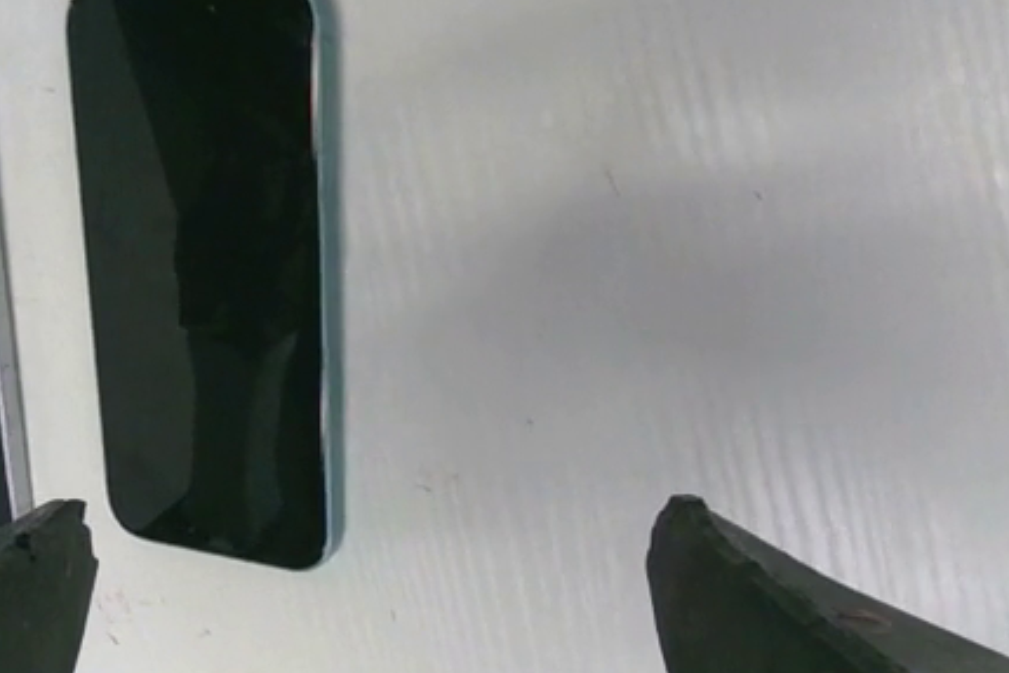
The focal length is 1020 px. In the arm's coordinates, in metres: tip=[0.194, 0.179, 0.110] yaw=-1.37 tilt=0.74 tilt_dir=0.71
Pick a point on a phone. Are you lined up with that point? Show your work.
Phone: pixel (194, 45)
Going straight down, the gripper lands at: (552, 374)
Gap right in the image ≈ -0.087 m
Gap up in the image ≈ 0.075 m
Image right, in the arm's axes = (cos(yaw), sin(yaw)) = (cos(-1.37), sin(-1.37)) = (0.199, -0.980)
Image up, in the arm's axes = (-sin(yaw), cos(yaw)) = (0.980, 0.199)
Move = gap right × image right + gap up × image up = -0.087 × (0.199, -0.980) + 0.075 × (0.980, 0.199) = (0.056, 0.100) m
Target = tip + move = (0.194, 0.179) + (0.056, 0.100) = (0.250, 0.279) m
Distance to move = √(0.056² + 0.100²) = 0.115 m
Lined up (within 0.02 m)? 0.115 ≥ 0.02, so no
